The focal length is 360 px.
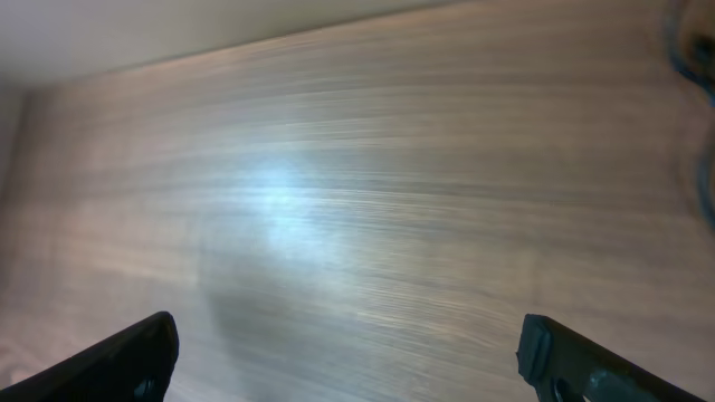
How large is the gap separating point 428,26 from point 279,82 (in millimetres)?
220

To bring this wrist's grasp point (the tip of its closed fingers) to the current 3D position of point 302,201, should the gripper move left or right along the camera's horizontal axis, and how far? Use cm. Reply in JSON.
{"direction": "left", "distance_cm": 6.7}

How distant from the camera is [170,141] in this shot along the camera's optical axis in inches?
23.92

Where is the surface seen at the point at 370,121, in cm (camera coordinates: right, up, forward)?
(2.0, 9.8, 45.1)

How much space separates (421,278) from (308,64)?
329 millimetres

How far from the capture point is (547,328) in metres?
0.086

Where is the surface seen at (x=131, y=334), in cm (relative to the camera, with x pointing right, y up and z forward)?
(-4.8, -2.9, 7.7)

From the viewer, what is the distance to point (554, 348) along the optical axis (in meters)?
0.082

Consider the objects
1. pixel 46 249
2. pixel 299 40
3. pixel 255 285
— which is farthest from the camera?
pixel 46 249

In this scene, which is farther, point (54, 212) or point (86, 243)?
point (54, 212)

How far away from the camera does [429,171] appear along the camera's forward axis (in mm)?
409

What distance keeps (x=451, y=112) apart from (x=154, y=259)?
0.499 m

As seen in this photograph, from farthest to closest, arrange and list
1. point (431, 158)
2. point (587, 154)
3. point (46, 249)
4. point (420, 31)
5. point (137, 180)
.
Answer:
point (46, 249)
point (137, 180)
point (420, 31)
point (431, 158)
point (587, 154)

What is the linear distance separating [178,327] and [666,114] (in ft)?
2.088

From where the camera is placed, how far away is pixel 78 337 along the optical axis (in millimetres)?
624

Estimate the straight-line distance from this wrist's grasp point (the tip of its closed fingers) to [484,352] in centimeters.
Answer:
31.2

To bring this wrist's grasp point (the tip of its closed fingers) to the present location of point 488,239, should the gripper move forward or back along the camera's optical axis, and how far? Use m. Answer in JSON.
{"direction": "forward", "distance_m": 0.275}

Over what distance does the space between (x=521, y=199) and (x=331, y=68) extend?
29.5 centimetres

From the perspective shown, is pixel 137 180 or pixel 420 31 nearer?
pixel 420 31

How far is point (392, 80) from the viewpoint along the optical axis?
448mm

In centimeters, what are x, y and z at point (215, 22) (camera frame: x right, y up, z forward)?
(-20.6, 26.4, 53.5)

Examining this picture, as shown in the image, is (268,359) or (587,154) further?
(268,359)

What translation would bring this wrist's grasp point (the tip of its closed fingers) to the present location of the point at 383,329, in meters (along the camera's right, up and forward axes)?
(0.033, -0.109, 0.306)

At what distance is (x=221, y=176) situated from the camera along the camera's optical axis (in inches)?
21.39

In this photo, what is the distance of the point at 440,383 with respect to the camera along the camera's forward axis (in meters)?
0.367

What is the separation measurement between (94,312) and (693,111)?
0.849m

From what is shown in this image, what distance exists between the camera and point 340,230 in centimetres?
44.4
